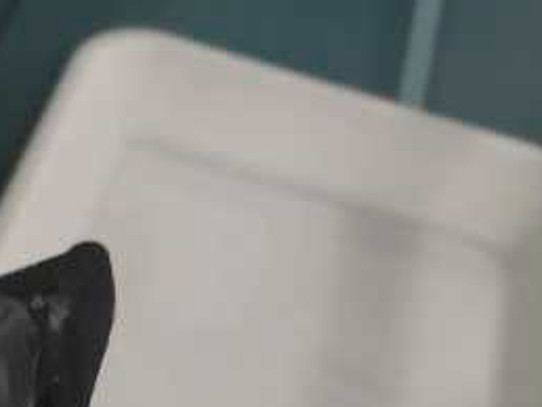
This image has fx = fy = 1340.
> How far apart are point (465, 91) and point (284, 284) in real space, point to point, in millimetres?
158 mm
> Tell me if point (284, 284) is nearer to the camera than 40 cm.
no
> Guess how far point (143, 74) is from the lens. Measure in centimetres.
56.4 cm
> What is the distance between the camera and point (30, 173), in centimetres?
50.8 cm
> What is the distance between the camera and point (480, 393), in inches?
20.3 in
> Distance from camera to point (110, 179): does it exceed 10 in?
yes
